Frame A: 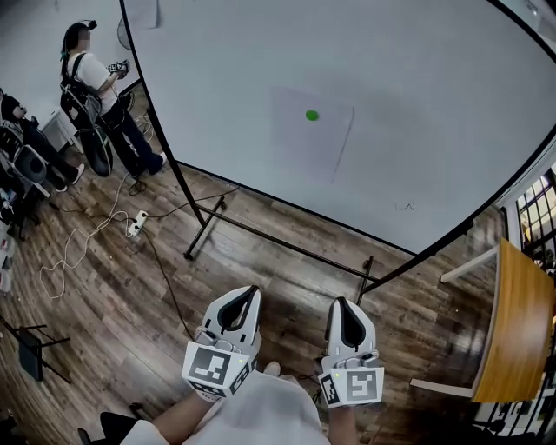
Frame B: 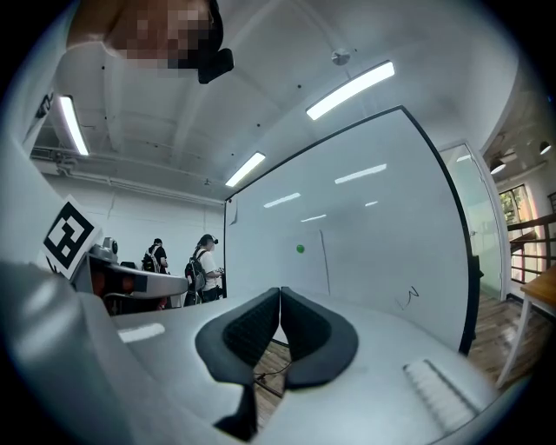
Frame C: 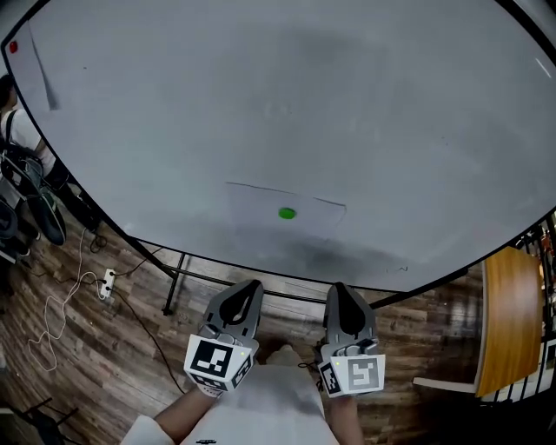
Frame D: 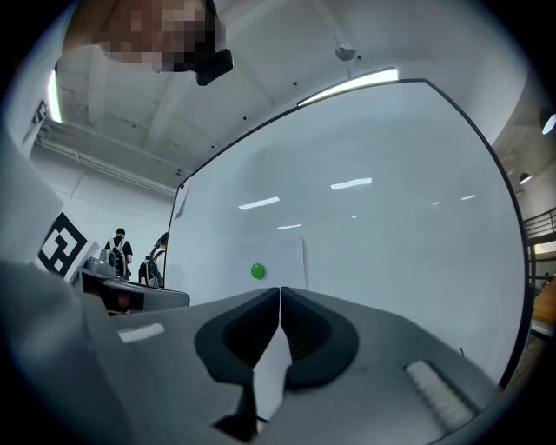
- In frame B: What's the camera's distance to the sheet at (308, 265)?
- 0.47m.
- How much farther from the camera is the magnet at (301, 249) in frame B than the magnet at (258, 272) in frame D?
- 0.26m.
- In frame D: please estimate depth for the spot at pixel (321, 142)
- 0.25m.
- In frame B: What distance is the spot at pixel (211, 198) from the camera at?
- 3.57m.
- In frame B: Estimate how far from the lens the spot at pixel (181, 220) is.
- 3.03m.
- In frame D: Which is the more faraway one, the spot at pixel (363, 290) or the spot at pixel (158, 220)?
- The spot at pixel (158, 220).
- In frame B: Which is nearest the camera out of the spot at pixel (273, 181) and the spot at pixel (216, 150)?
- The spot at pixel (273, 181).
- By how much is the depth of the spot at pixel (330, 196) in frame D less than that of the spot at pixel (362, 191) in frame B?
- 0.17m.
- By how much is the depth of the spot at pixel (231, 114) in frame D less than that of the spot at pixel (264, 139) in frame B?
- 0.61m.
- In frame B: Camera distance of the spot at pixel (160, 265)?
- 1.64m.
